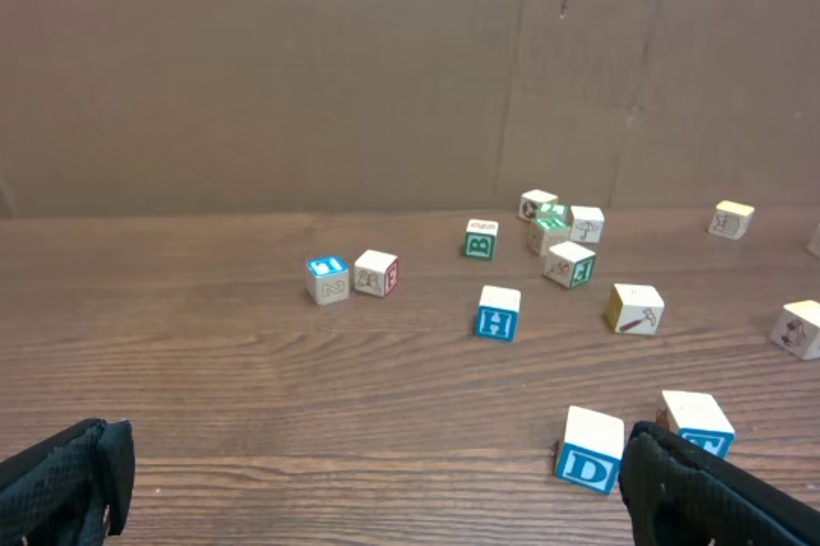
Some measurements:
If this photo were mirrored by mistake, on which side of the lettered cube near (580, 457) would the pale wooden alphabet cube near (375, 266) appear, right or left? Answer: Right
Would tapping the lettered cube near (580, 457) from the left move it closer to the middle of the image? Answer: No
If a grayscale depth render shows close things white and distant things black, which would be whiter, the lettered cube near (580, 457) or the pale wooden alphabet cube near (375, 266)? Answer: The lettered cube
